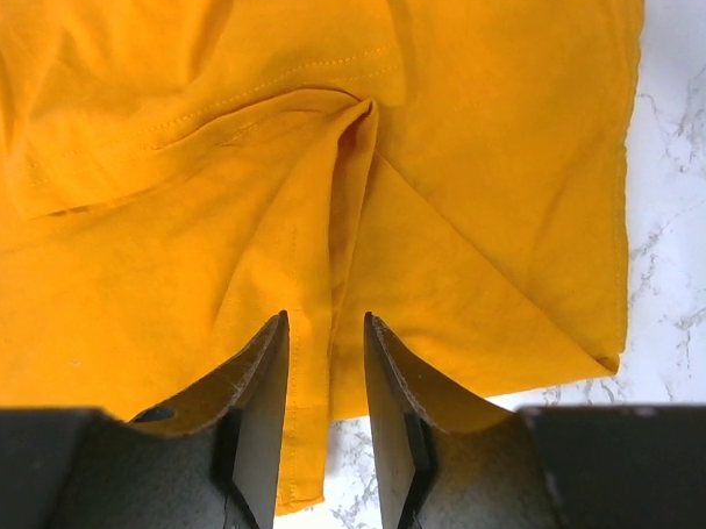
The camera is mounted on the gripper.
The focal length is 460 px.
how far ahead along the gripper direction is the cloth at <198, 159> 61 millimetres ahead.
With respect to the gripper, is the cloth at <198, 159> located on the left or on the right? Confirmed: left.
